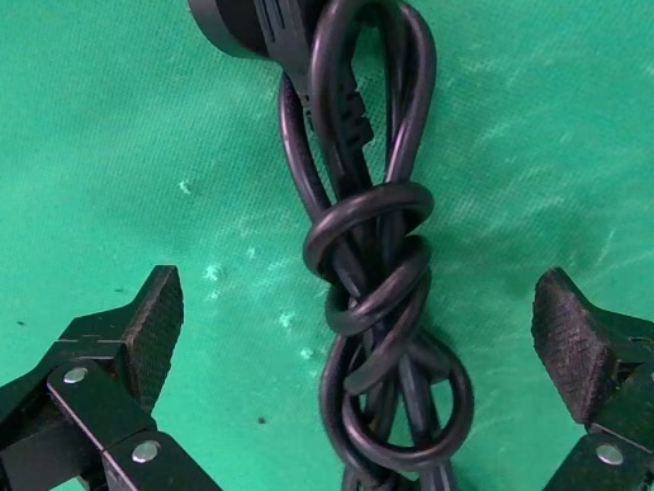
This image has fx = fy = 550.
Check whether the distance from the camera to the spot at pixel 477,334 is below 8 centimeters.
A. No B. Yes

A

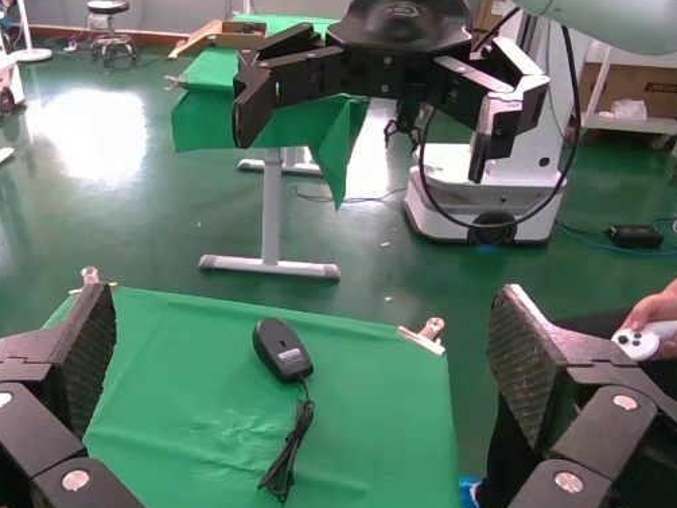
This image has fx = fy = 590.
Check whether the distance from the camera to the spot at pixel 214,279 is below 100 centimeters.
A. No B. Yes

A

